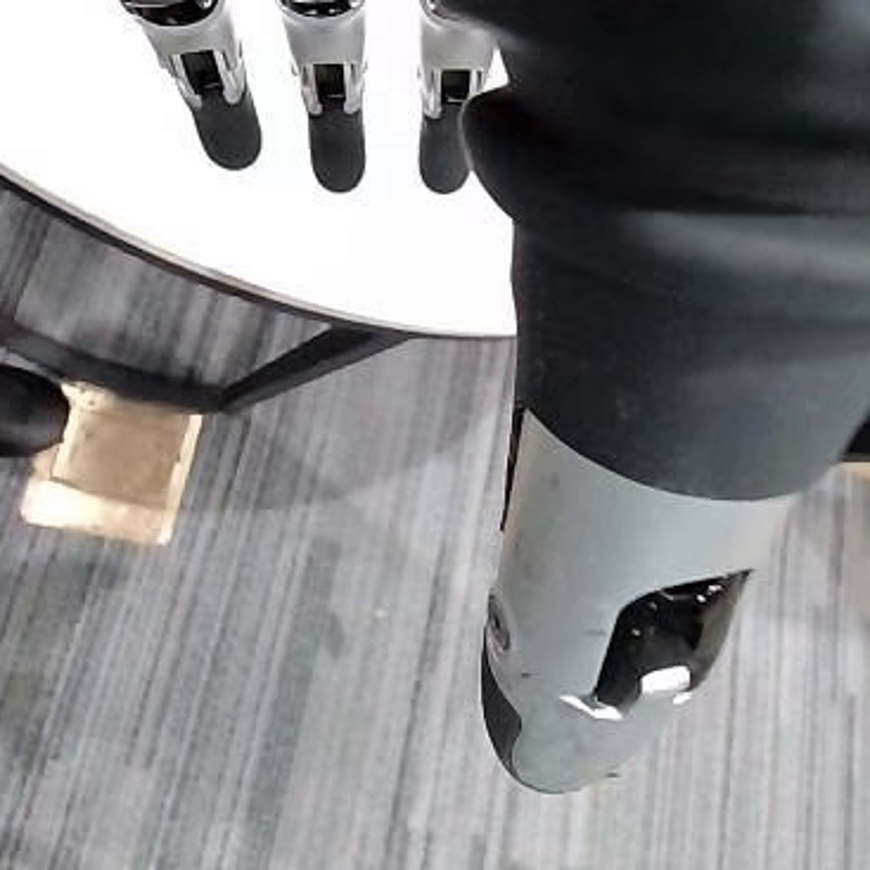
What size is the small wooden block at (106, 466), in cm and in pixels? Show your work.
Real span ≈ 11.3 cm
Endpoints: (45, 450), (182, 487)
Apparent span = √((182 - 45)² + (487 - 450)²) = 142 px
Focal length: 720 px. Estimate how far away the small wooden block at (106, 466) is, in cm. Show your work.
Depth = focal length · real span / apparent span = 720 · 11.3 / 142 = 57.3 cm
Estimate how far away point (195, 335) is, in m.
0.66
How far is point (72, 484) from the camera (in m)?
0.59
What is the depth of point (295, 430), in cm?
68.5
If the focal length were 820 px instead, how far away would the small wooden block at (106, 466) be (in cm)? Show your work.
Depth = focal length · real span / apparent span = 820 · 11.3 / 142 = 65.3 cm
